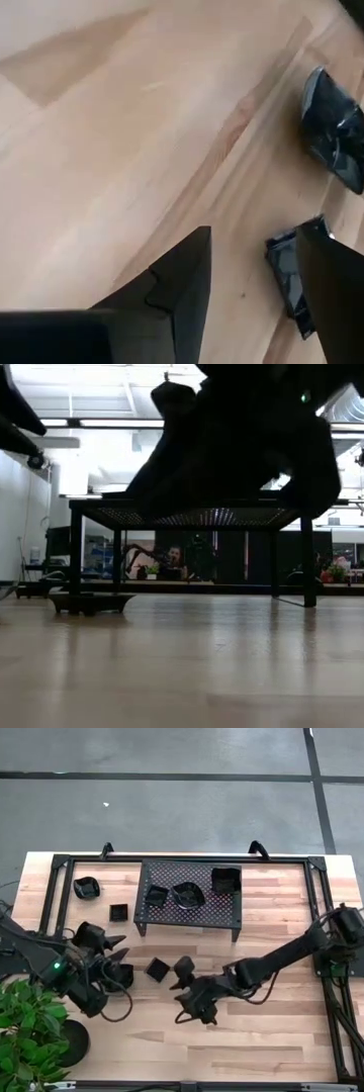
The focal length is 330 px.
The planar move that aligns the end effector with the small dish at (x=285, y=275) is 2.6 cm right and 7.1 cm down.
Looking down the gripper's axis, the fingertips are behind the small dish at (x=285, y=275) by 7.6 cm.
